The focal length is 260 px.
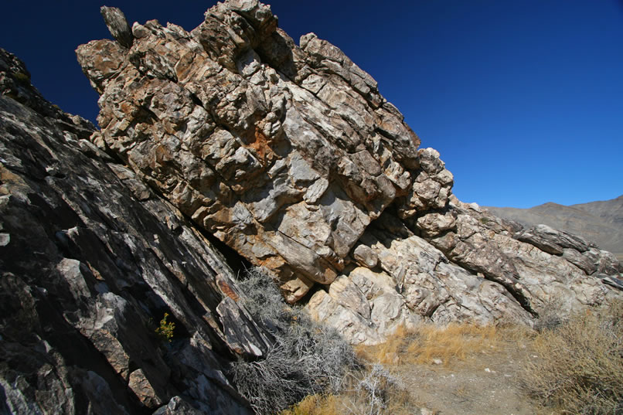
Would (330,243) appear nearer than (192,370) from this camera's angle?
No

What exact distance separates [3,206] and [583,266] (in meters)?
19.5

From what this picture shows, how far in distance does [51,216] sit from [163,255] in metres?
2.45

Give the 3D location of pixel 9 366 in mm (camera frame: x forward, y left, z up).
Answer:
(2580, 2946, -1554)

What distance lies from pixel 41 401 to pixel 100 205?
16.7ft

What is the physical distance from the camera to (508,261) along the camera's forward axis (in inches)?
510

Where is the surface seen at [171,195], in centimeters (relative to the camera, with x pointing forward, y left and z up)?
(962, 508, 45)

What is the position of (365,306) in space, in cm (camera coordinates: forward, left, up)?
(1051, -214, -393)

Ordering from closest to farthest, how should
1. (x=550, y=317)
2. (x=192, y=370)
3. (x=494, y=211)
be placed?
(x=192, y=370), (x=550, y=317), (x=494, y=211)

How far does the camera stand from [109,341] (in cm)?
361

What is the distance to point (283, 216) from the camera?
1048 centimetres

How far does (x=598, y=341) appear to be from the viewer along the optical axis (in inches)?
219

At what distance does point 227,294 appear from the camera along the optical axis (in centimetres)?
788

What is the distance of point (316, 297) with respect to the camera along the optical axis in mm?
10906

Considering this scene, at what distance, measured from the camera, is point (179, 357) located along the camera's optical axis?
461 centimetres

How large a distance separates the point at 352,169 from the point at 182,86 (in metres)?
7.10

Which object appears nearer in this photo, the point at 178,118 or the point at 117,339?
the point at 117,339

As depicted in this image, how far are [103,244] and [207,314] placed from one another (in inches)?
103

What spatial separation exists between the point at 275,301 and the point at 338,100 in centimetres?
907

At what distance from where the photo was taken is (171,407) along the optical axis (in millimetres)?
3553

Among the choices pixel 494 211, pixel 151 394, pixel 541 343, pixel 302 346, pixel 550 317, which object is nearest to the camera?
pixel 151 394

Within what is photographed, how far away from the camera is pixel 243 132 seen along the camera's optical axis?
9703 millimetres

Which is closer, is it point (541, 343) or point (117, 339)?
point (117, 339)
